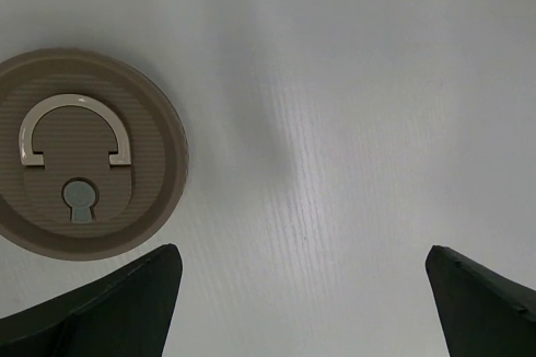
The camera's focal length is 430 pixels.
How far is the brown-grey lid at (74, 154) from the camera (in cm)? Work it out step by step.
Physical span ≈ 11.3 cm
Edge pixels: (74, 49), (74, 258)
Span in the image = 258 - 49 = 209 px
Depth = focal length · physical span / span in the image = 430 · 11.3 / 209 = 23.2 cm
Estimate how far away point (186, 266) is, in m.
0.27
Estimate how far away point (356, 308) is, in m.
0.31
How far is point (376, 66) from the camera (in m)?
0.27
